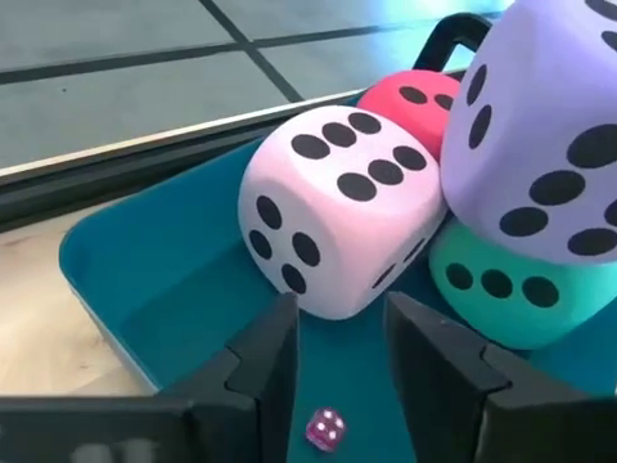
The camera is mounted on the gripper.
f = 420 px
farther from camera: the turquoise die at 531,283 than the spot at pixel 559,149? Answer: Yep.
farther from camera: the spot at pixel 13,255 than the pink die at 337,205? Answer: Yep.
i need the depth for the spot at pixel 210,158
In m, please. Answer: Approx. 0.266 m.
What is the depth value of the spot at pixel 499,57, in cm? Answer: Approx. 15.4 cm.
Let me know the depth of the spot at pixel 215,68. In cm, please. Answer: Approx. 184.0 cm.
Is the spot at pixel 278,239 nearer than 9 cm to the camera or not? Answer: Nope.
